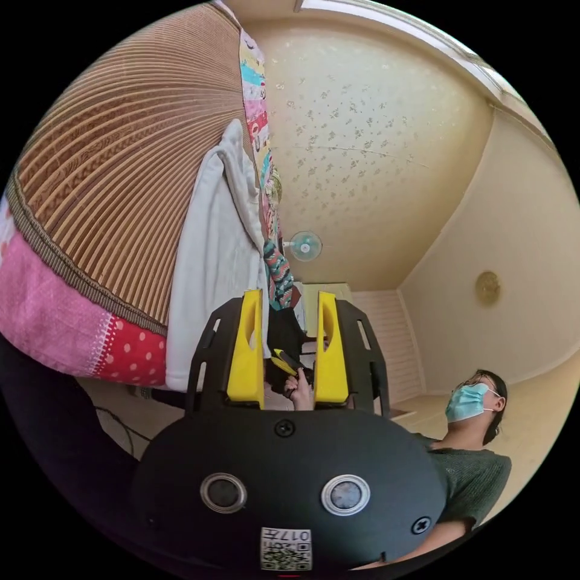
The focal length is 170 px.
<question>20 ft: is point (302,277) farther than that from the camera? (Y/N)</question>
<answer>N</answer>
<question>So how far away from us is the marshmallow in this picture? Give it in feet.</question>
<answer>no marshmallow in view</answer>
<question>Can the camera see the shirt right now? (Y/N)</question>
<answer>Y</answer>
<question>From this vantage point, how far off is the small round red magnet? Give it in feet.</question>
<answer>can't see any small round red magnet</answer>
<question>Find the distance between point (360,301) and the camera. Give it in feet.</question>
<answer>around 12.2 ft</answer>
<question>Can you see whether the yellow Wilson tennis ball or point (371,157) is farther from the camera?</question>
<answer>not in this picture</answer>
